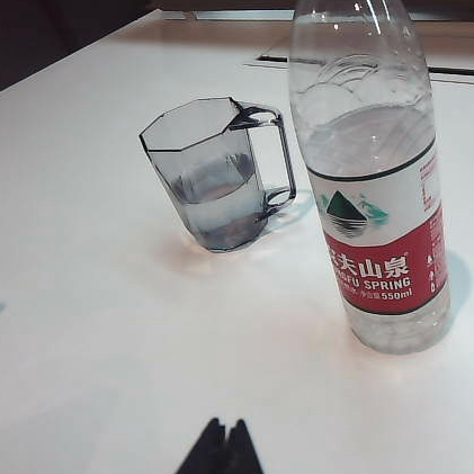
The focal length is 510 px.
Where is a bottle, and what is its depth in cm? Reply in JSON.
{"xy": [359, 89], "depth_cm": 20.5}
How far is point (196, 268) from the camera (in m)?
0.42
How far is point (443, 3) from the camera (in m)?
0.67
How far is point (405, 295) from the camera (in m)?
0.27
